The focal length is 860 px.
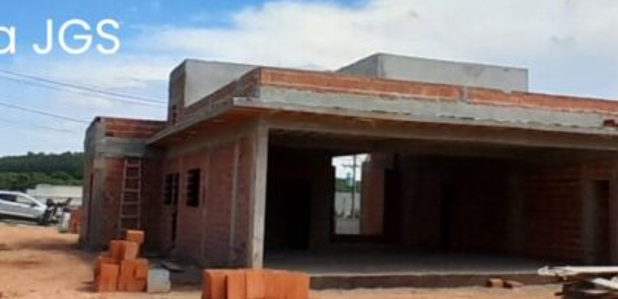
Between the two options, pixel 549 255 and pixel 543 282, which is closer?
pixel 543 282

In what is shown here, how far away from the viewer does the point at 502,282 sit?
15.3 metres

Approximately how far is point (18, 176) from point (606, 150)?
58.6 metres

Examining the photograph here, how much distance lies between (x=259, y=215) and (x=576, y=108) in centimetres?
710

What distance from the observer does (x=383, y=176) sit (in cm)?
2772

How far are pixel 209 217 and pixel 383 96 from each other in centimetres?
436

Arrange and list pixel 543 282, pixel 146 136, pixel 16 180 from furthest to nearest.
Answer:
1. pixel 16 180
2. pixel 146 136
3. pixel 543 282

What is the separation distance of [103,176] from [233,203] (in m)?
8.54

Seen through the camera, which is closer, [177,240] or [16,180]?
[177,240]

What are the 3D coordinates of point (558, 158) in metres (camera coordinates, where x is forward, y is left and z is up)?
(18.55, -5.50, -0.20)

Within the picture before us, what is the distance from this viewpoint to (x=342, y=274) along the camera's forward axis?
14.6 m

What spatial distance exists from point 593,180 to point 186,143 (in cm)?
919

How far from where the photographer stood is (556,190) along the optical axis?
18945 mm

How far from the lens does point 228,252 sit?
600 inches

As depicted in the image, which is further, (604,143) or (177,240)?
(177,240)

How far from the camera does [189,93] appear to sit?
21.9 metres

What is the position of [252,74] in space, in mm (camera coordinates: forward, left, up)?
(14394, 931, 1254)

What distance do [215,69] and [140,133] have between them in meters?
2.73

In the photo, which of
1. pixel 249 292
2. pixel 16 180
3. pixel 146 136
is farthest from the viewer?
pixel 16 180

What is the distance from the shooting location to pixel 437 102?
51.1 feet

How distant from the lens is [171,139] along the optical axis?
20.8 meters

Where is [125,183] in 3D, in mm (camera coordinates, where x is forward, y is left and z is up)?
(22921, 4725, -864)

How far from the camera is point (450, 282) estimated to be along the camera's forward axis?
1529 centimetres
